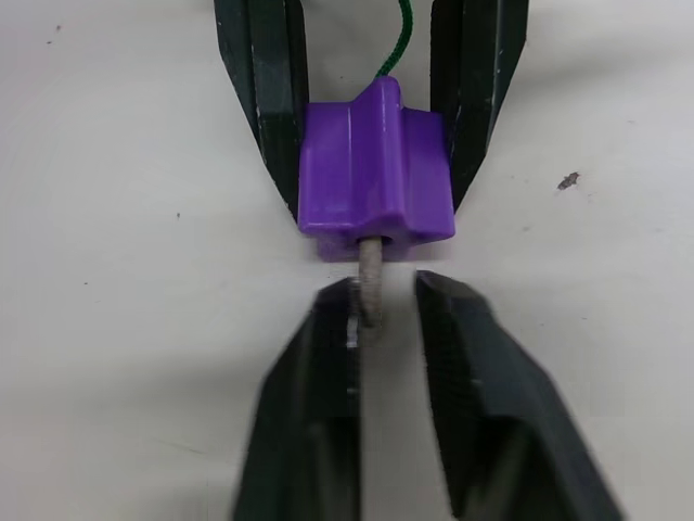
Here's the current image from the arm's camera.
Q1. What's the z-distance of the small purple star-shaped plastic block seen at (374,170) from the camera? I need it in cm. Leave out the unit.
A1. 8.7

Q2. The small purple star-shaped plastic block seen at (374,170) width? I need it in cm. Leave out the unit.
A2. 3.2

